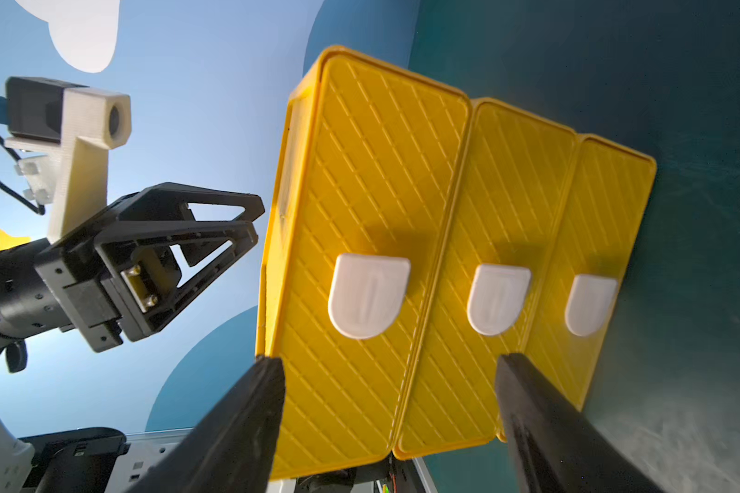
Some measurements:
> The drawer at 370,168 - up or down from the tool axis in the wrist image?
up
> Tell me how much farther the gripper must advance to line up with the drawer at 370,168. No need to be exact. Write numbers in words.
seven centimetres
> Does aligning the hand with the drawer at 370,168 involve moving right? Return a boolean.
false
